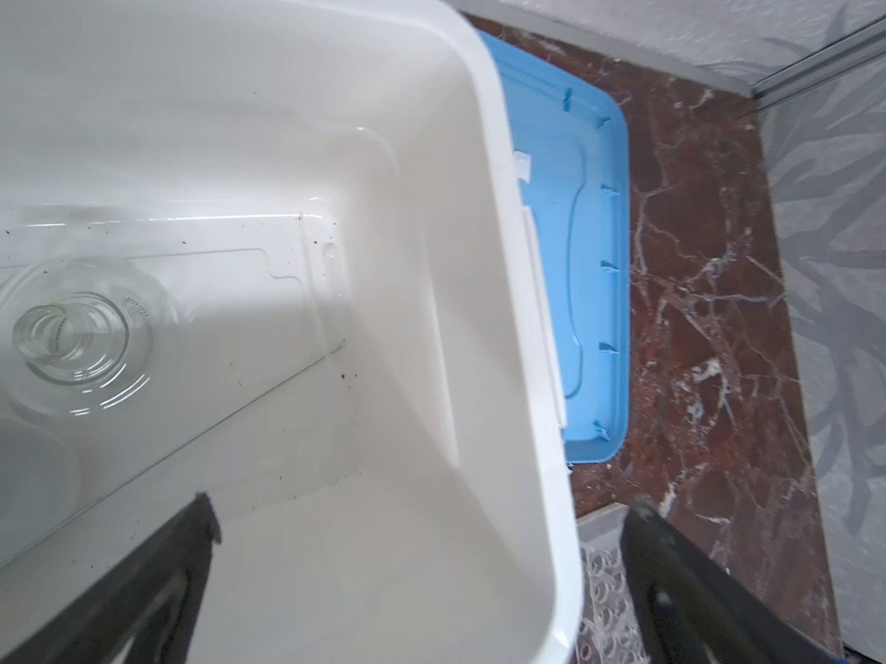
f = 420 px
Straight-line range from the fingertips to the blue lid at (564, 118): 0.408 m.
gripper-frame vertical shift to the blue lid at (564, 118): Up: 0.044 m.
